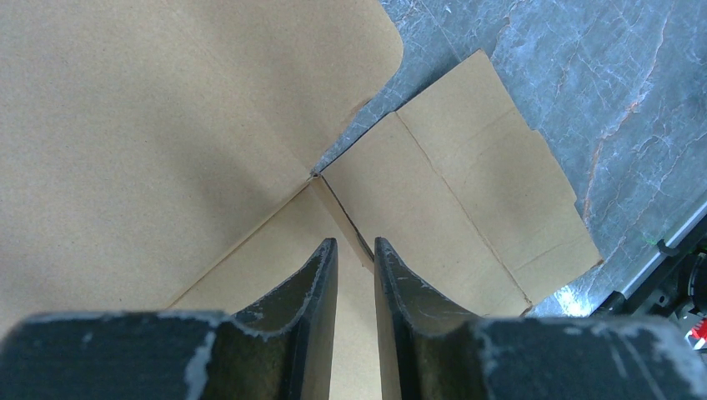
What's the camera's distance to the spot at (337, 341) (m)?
approx. 0.218 metres
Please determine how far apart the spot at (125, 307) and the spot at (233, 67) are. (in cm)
approx. 13.0 centimetres
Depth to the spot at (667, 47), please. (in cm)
approx. 27.5 centimetres
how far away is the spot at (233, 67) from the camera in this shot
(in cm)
approx. 17.9 centimetres
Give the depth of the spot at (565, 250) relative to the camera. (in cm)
approx. 25.9 centimetres
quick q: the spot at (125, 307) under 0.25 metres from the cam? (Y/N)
Y
